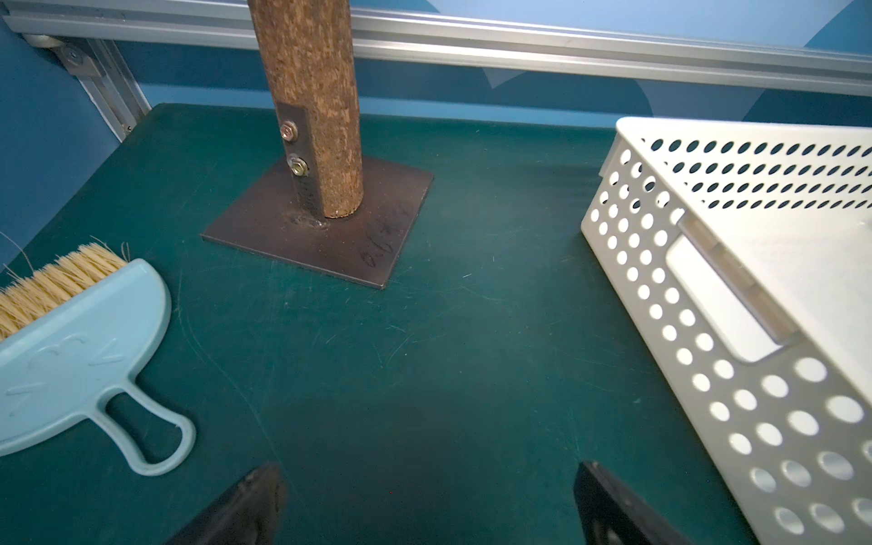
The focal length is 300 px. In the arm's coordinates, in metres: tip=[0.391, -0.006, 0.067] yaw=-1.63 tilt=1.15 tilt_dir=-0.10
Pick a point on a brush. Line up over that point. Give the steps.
Brush: at (71, 349)
Spot straight below the gripper: (420, 497)
Gap right in the image ≈ -0.184 m
Gap up in the image ≈ 0.059 m
Image right, in the arm's axes = (cos(yaw), sin(yaw)) = (cos(-1.63), sin(-1.63)) = (-0.059, -0.998)
Image up, in the arm's axes = (-sin(yaw), cos(yaw)) = (0.998, -0.059)
Move = gap right × image right + gap up × image up = -0.184 × (-0.059, -0.998) + 0.059 × (0.998, -0.059) = (0.070, 0.180) m
Goal = tip + move = (0.391, -0.006) + (0.070, 0.180) = (0.461, 0.174) m
Length of the move = √(0.070² + 0.180²) = 0.193 m
Lined up before moving (within 0.02 m)? 0.193 ≥ 0.02, so no
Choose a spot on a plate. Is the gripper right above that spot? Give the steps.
Plate: at (321, 225)
Spot straight below the gripper: (420, 497)
Gap right in the image ≈ -0.079 m
Gap up in the image ≈ 0.164 m
Image right, in the arm's axes = (cos(yaw), sin(yaw)) = (cos(-1.63), sin(-1.63)) = (-0.059, -0.998)
Image up, in the arm's axes = (-sin(yaw), cos(yaw)) = (0.998, -0.059)
Move = gap right × image right + gap up × image up = -0.079 × (-0.059, -0.998) + 0.164 × (0.998, -0.059) = (0.168, 0.069) m
Goal = tip + move = (0.391, -0.006) + (0.168, 0.069) = (0.559, 0.063) m
Length of the move = √(0.168² + 0.069²) = 0.182 m
Lined up (within 0.02 m)? 0.182 ≥ 0.02, so no
